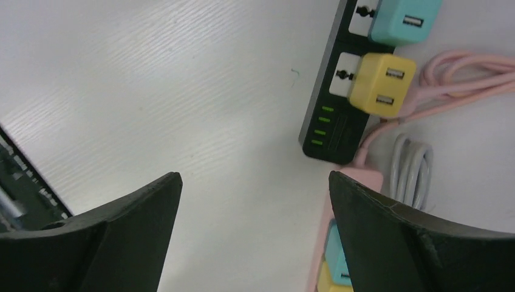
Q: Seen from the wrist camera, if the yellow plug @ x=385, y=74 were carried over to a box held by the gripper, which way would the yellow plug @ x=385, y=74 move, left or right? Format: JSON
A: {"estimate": "left"}
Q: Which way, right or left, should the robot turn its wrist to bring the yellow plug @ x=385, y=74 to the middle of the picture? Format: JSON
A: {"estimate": "right"}
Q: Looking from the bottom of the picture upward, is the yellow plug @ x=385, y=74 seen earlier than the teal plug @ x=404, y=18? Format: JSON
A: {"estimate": "yes"}
